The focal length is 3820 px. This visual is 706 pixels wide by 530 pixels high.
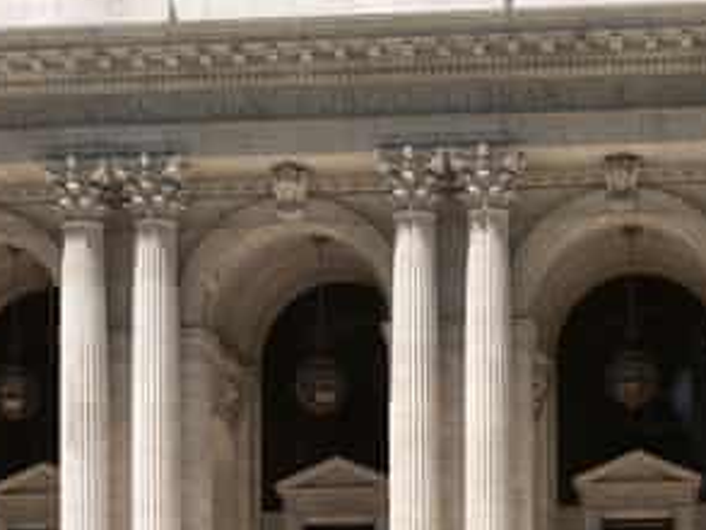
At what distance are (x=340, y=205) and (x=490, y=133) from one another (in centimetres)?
406

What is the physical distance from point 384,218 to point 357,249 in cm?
104

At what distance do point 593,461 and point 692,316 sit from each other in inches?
137

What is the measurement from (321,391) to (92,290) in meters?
7.30

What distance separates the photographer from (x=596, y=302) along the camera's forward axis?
76760 millimetres

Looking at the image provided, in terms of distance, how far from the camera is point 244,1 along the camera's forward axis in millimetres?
71672

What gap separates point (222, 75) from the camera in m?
70.8

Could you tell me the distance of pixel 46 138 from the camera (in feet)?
234

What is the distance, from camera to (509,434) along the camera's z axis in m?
70.6

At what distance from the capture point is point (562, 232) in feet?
236

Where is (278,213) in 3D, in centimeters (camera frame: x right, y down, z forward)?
(-142, -99, 7262)

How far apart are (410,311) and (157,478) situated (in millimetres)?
5607

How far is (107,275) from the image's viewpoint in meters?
72.3

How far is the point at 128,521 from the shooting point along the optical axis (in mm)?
71443

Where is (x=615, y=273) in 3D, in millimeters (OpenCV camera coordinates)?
(5246, 168, 76259)

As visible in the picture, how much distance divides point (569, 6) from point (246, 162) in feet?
22.3

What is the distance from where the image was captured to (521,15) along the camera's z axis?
69119 millimetres

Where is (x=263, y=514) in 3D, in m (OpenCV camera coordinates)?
(-1.80, 5.05, 77.26)
